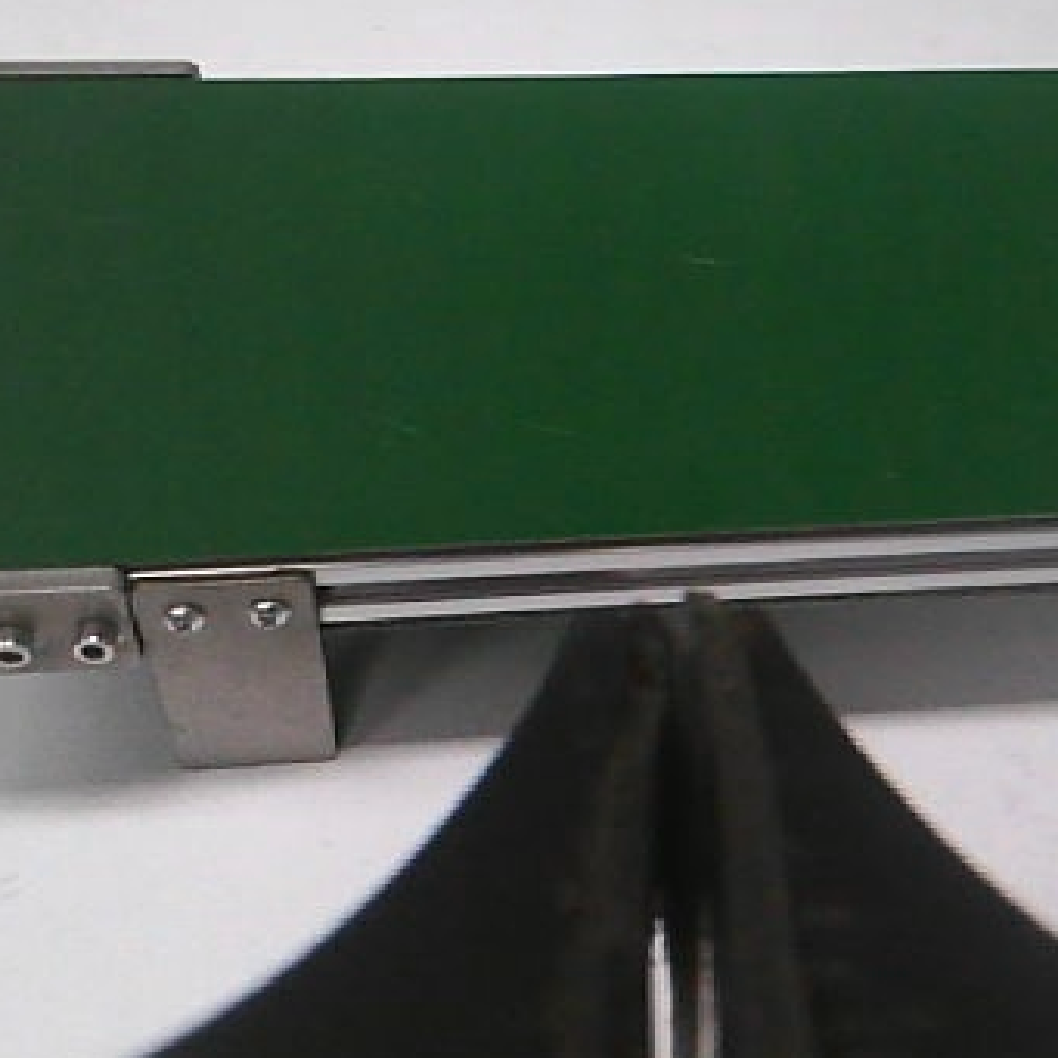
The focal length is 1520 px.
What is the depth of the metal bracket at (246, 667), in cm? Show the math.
Real span ~ 3.3 cm
Endpoints: (155, 674), (325, 661)
Apparent span = sqrt((325 - 155)**2 + (674 - 661)**2) = 170 px
Depth = focal length * real span / apparent span = 1520 * 3.3 / 170 = 29.5 cm
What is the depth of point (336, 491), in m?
0.30
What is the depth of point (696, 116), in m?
0.39
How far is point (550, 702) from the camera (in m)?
0.10
